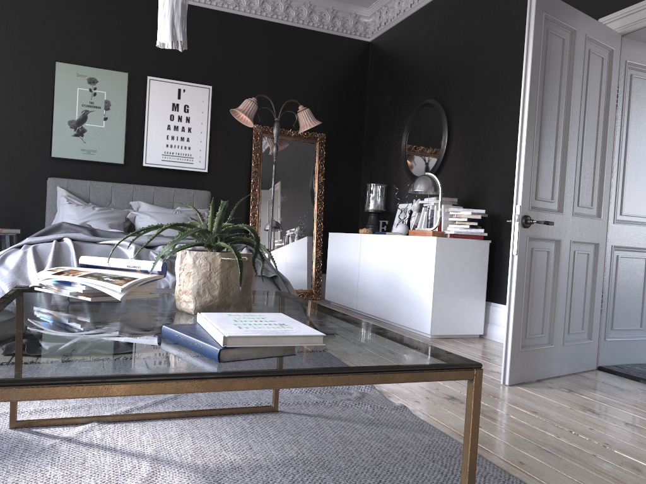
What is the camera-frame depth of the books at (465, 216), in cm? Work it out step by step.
Opposite edges: (449, 218), (481, 217)
Physical span across the line of sight ≈ 29.0 cm
Apparent span = √((481 - 449)² + (218 - 217)²) = 32 px
Focal length ≈ 560 px
Depth = focal length · physical span / apparent span = 560 · 29.0 / 32 = 507.5 cm
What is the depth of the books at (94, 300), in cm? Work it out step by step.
Opposite edges: (68, 300), (117, 299)
Physical span across the line of sight ≈ 16.7 cm
Apparent span = √((117 - 68)² + (300 - 299)²) = 49 px
Depth = focal length · physical span / apparent span = 560 · 16.7 / 49 = 190.9 cm
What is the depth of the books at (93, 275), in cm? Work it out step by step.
Opposite edges: (35, 276), (156, 285)
Physical span across the line of sight ≈ 39.9 cm
Apparent span = √((156 - 35)² + (285 - 276)²) = 121 px
Depth = focal length · physical span / apparent span = 560 · 39.9 / 121 = 184.7 cm
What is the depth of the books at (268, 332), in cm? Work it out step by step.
Opposite edges: (207, 333), (322, 333)
Physical span across the line of sight ≈ 26.4 cm
Apparent span = 322 - 207 = 115 px
Depth = focal length · physical span / apparent span = 560 · 26.4 / 115 = 128.6 cm
